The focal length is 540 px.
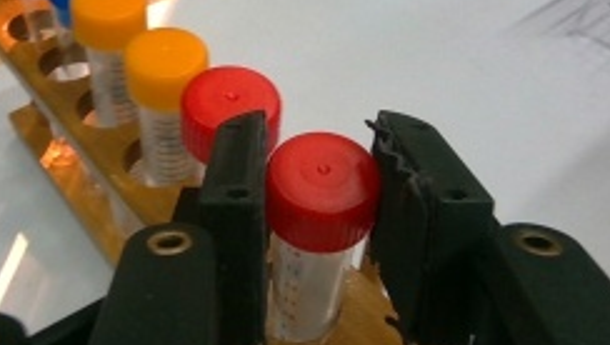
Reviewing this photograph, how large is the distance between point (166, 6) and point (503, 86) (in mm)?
225

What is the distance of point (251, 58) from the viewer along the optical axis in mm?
331

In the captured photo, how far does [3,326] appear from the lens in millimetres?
59

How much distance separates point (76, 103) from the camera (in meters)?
0.174

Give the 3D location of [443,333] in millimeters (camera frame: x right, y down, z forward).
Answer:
(20, 23, 81)

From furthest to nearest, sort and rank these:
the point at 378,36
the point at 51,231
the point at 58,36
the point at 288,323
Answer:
the point at 378,36, the point at 51,231, the point at 58,36, the point at 288,323

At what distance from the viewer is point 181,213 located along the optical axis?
0.277ft

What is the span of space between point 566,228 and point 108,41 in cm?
21.9

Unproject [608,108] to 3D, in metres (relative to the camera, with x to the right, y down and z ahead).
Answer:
(0.174, -0.037, 0.320)

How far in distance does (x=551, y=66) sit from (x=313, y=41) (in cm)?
14.8

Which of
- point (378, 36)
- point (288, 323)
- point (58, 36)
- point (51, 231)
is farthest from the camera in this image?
point (378, 36)

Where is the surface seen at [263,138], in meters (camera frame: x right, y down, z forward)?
(-0.007, -0.006, 0.092)

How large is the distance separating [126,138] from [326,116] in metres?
0.154

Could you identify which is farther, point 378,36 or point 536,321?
point 378,36

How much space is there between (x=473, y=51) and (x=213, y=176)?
0.306m

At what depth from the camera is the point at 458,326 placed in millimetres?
81

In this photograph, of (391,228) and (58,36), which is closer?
(391,228)

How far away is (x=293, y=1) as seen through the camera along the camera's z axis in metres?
0.377

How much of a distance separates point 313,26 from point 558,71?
0.155m

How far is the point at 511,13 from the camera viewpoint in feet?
1.251

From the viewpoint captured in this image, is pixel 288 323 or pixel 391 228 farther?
pixel 288 323

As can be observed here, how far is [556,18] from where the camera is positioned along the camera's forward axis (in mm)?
379

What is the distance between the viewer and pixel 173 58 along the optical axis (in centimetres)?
13.1
